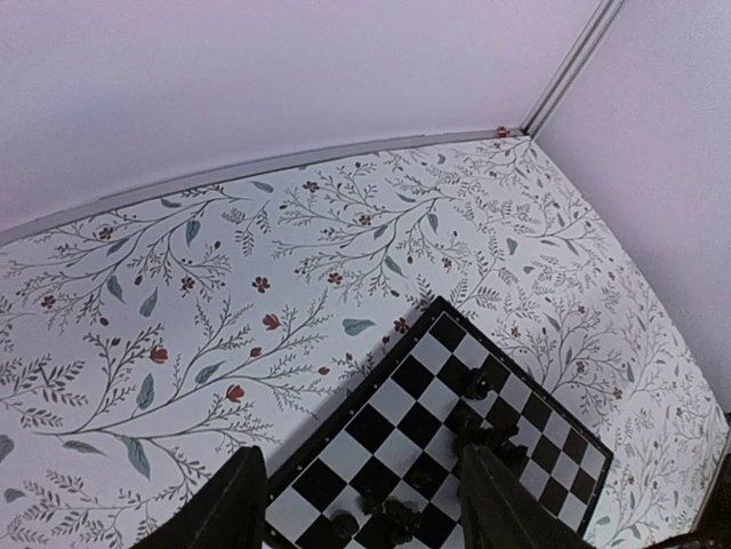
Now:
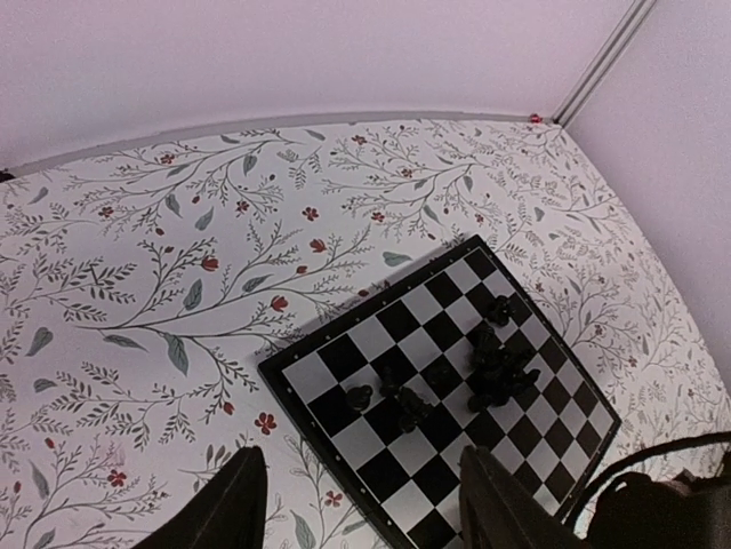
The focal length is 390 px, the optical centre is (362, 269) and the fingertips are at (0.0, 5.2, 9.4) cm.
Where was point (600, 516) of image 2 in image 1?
out of view
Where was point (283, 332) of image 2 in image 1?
[242, 424]
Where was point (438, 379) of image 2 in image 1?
[422, 482]
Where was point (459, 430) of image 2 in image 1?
[453, 524]
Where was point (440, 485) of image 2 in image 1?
out of view
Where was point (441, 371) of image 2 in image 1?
[424, 475]
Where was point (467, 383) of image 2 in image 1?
[453, 474]
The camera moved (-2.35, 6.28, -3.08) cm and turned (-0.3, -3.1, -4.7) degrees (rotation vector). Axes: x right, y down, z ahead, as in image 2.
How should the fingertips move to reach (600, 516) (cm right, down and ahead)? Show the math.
Same point in image 1: out of view, so can't triangulate
Estimated depth ≈ 14.1 cm
Right of the camera ≈ 11.8 cm
Down from the camera ≈ 12.2 cm
From the fingertips = (right, down, depth) − fingertips = (11.8, 12.2, 14.1) − (0.0, 5.2, 9.4) = (11.8, 7.0, 4.7) cm
Between the fingers? no
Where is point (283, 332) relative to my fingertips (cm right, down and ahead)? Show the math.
Same point in image 1: (242, 424)
Lens distortion: too large to triangulate
Estimated depth ≈ 32.5 cm
Right of the camera ≈ -6.7 cm
Down from the camera ≈ 5.4 cm
From the fingertips = (right, down, depth) − fingertips = (-6.7, 5.4, 32.5) − (0.0, 5.2, 9.4) = (-6.7, 0.2, 23.1) cm
Between the fingers? no
